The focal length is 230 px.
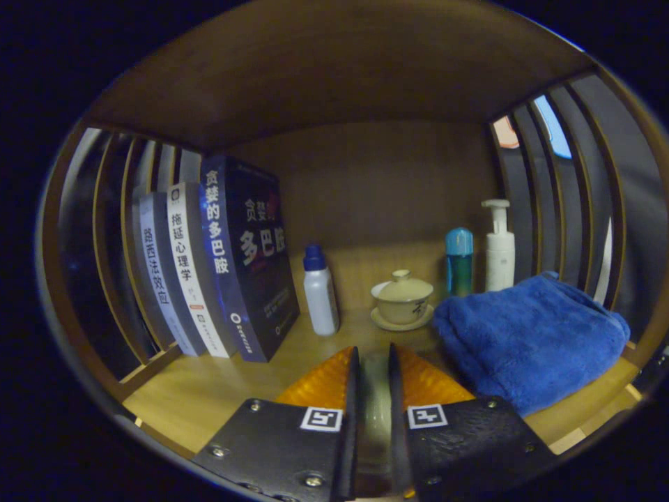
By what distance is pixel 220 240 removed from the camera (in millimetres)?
216

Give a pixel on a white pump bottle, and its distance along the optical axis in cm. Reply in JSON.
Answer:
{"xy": [499, 243], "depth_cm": 25.3}

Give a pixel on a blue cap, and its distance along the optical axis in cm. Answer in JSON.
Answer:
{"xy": [313, 259], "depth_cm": 28.5}

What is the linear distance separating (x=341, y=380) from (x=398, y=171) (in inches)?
13.63

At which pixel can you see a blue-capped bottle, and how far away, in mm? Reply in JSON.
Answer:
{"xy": [459, 261], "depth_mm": 253}

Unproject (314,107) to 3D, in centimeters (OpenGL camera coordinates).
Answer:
(-4.2, 24.6, -27.6)

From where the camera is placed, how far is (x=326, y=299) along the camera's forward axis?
0.285 meters

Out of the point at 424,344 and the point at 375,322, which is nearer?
the point at 424,344

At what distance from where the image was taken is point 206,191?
21.1 cm

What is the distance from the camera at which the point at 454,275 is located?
262 mm

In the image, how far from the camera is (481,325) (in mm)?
160

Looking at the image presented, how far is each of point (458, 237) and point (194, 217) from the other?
0.318 metres

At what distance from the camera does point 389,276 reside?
36.0 centimetres

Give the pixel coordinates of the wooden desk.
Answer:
(202, 394)

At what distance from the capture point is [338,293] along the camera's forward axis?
37.3 cm

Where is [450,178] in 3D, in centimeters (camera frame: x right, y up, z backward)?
(18.8, 14.3, -32.9)

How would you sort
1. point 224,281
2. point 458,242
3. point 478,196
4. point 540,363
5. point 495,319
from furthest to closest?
point 478,196 > point 458,242 > point 224,281 > point 495,319 > point 540,363

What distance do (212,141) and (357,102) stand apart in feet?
0.866

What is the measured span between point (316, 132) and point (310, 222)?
187 millimetres

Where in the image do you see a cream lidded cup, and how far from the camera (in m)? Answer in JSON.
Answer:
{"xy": [403, 296], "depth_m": 0.253}

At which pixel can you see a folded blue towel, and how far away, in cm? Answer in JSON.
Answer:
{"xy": [529, 338], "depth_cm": 11.8}

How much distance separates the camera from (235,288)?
22.0 centimetres

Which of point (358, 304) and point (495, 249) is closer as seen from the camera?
point (495, 249)
